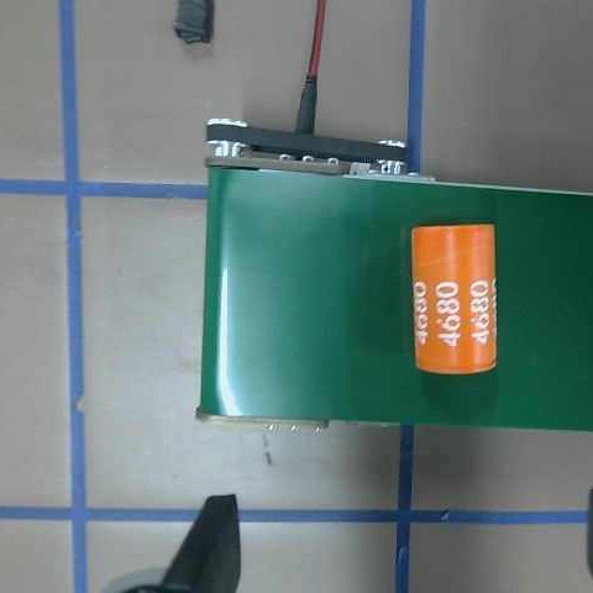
Input: I need to center on the orange cylinder. Shift left or right? Reply in plain English.
Output: The side of the gripper that the orange cylinder is on is the right.
Input: how far do the fingers have to go forward to get to the orange cylinder
Answer in cm. Reply in plain English.
Output: To be level with the orange cylinder, the gripper must still advance 16 centimetres.
Input: In the image seen by the wrist camera, must the arm shift upward or downward to aim at the orange cylinder? Reply in plain English.
Output: Per the wrist feed, pointing the jaws at the orange cylinder needs a move up.
